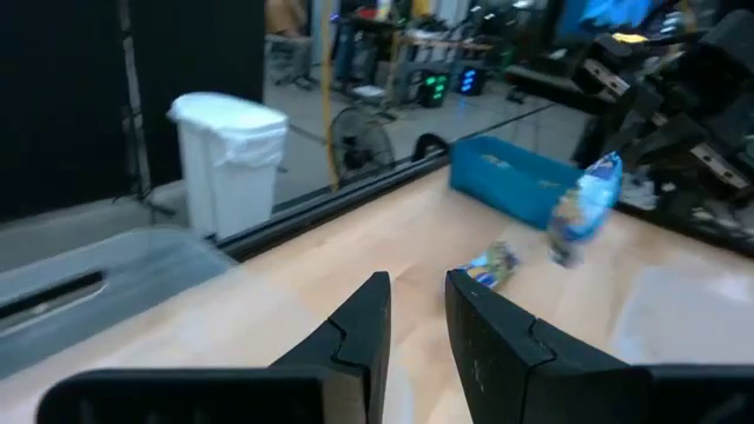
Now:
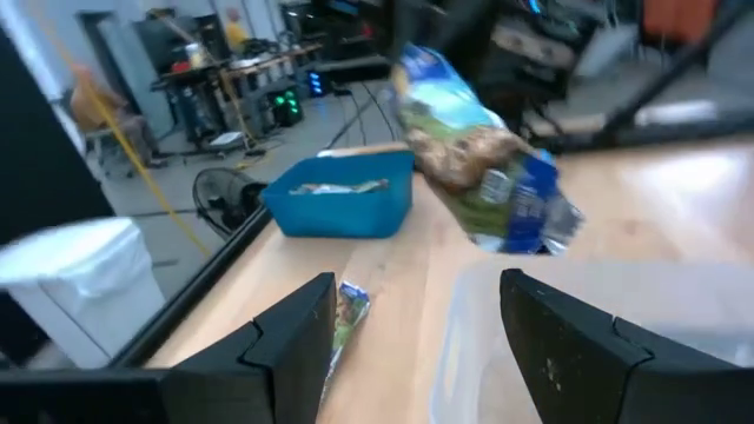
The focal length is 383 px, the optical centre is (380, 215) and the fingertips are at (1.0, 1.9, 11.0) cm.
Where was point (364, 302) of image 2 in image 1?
[516, 262]
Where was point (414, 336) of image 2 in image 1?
[553, 305]
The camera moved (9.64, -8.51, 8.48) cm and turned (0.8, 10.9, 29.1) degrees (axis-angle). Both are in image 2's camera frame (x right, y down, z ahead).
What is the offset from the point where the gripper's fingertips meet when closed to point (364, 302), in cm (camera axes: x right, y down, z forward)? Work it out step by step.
Same point in image 1: (516, 262)
Lens distortion: small
With the camera's turn undone = (516, 262) rotated by (-0.8, -10.9, -29.1) degrees = (448, 214)
Disparity in y = 214 − 302 = -88 px
Pixels from centre = 214 − 215 = -1 px
Depth = (focal length × move down − pixels from centre × move ahead) ÷ disparity = (383 × (-8.51) − (-1) × 8.48) ÷ (-88) = (-3259.33 − (-8.48)) ÷ (-88) = -3250.85 ÷ (-88) = 36.9 cm
Right of the camera = (x − centre x) × depth ÷ focal length = (364 − 380) × 36.9 ÷ 383 = -1.5 cm
Down from the camera = (y − centre y) × depth ÷ focal length = (302 − 215) × 36.9 ÷ 383 = 8.4 cm
Offset = (right, down, depth) − fingertips = (-1.5, 8.4, 36.9) − (1.0, 1.9, 11.0) = (-2.5, 6.5, 25.9) cm
Between the fingers? no
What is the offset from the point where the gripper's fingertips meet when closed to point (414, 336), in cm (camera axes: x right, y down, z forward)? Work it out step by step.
Same point in image 1: (553, 305)
Lens distortion: small
With the camera's turn undone = (553, 305) rotated by (-0.8, -10.9, -29.1) degrees = (495, 232)
Disparity in y = 232 − 336 = -104 px
Pixels from centre = 232 − 215 = 17 px
Depth = (focal length × move down − pixels from centre × move ahead) ÷ disparity = (383 × (-8.51) − 17 × 8.48) ÷ (-104) = (-3259.33 − 144.16) ÷ (-104) = -3403.49 ÷ (-104) = 32.7 cm
Right of the camera = (x − centre x) × depth ÷ focal length = (414 − 380) × 32.7 ÷ 383 = 2.9 cm
Down from the camera = (y − centre y) × depth ÷ focal length = (336 − 215) × 32.7 ÷ 383 = 10.3 cm
Offset = (right, down, depth) − fingertips = (2.9, 10.3, 32.7) − (1.0, 1.9, 11.0) = (1.9, 8.4, 21.7) cm
Between the fingers? no
